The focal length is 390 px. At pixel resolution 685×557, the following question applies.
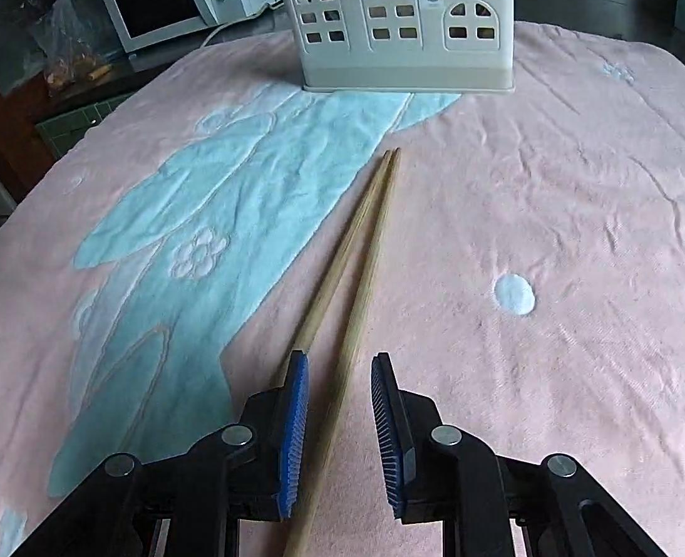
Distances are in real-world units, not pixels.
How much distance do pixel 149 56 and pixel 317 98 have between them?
0.731 meters

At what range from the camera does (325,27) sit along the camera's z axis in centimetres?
27.5

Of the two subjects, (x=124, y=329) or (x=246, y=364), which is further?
(x=124, y=329)

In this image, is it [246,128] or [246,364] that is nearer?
[246,364]

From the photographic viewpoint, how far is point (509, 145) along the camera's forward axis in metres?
0.227

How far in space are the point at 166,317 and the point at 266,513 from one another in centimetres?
15.0

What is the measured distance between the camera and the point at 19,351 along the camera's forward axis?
0.193 m

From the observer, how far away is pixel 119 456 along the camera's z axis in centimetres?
6.6

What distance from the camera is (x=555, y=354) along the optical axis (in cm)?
13.9

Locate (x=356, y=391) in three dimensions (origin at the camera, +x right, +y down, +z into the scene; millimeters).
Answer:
(6, 45, 149)

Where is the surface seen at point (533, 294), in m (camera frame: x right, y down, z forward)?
(0.086, 0.008, 0.159)

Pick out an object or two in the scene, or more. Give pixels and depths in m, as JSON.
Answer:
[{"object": "towel", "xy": [619, 249], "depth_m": 0.162}]

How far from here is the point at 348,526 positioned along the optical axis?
11.6 centimetres

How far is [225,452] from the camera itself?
7.2 centimetres

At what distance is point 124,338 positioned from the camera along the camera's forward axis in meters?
0.188

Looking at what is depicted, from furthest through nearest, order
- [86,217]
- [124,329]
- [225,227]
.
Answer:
[86,217] → [225,227] → [124,329]

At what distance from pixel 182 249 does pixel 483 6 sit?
27.8 cm

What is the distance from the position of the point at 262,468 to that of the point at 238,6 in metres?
0.885
